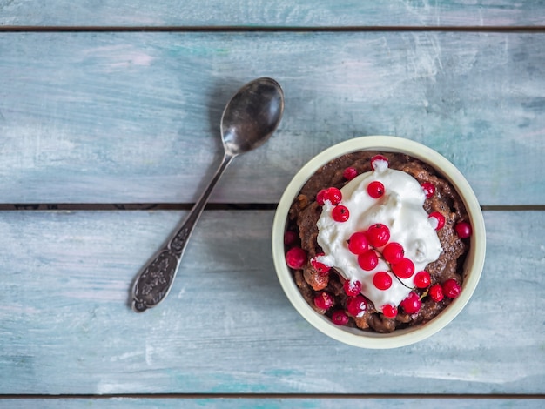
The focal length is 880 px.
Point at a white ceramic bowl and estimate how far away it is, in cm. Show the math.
Pixel: (468, 266)
Edges: (348, 343), (416, 143)
Size in pixels = sqrt((416 - 348)**2 + (343 - 143)**2) = 211 px
Physical size ~ 10.4 cm
Distance from the camera = focal length * physical size / size in pixels = 880 * 10.4 / 211 = 43.4 cm
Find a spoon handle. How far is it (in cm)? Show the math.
Pixel: (171, 254)
Edges: (137, 311), (230, 155)
Size in pixels = sqrt((230 - 137)**2 + (311 - 155)**2) = 182 px
Physical size ~ 9.9 cm
Distance from the camera = focal length * physical size / size in pixels = 880 * 9.9 / 182 = 47.9 cm
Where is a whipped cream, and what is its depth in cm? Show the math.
Pixel: (388, 214)
Edges: (374, 306), (386, 162)
Size in pixels = sqrt((386 - 374)**2 + (306 - 162)**2) = 144 px
Physical size ~ 6.7 cm
Distance from the camera = focal length * physical size / size in pixels = 880 * 6.7 / 144 = 40.9 cm
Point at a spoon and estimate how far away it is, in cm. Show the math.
Pixel: (237, 142)
Edges: (136, 311), (272, 79)
Size in pixels = sqrt((272 - 136)**2 + (311 - 79)**2) = 269 px
Physical size ~ 14.5 cm
Distance from the camera = focal length * physical size / size in pixels = 880 * 14.5 / 269 = 47.4 cm
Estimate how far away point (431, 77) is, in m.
0.480
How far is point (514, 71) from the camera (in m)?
0.481
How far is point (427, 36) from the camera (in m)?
0.481
